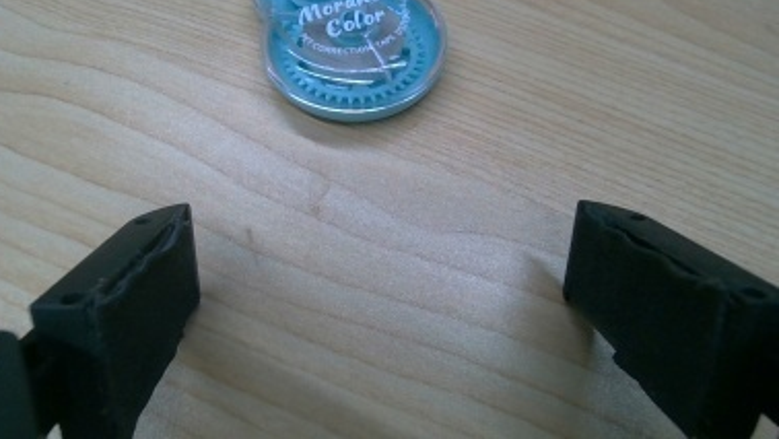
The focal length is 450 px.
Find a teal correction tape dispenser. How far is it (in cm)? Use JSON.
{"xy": [355, 27], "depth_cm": 12.2}
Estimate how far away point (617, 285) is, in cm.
7.3
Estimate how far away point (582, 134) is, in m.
0.122
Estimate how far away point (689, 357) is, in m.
0.060
